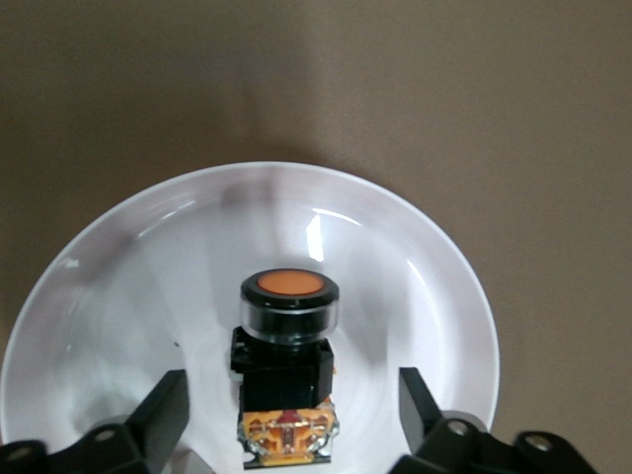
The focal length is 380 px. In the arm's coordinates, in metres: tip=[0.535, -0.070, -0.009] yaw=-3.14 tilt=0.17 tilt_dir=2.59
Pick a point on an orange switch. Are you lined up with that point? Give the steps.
Orange switch: pixel (287, 370)
Spot straight below the gripper: (293, 377)
Gap right in the image ≈ -0.005 m
Gap up in the image ≈ 0.022 m
Image right, in the arm's axes = (cos(yaw), sin(yaw)) = (cos(-3.14), sin(-3.14)) = (-1.000, -0.002)
Image up, in the arm's axes = (-sin(yaw), cos(yaw)) = (0.002, -1.000)
Move = gap right × image right + gap up × image up = -0.005 × (-1.000, -0.002) + 0.022 × (0.002, -1.000) = (0.005, -0.022) m
Goal = tip + move = (0.535, -0.070) + (0.005, -0.022) = (0.540, -0.092) m
Distance to move = √(0.005² + (-0.022)²) = 0.023 m
Lined up (within 0.02 m)? 0.023 ≥ 0.02, so no
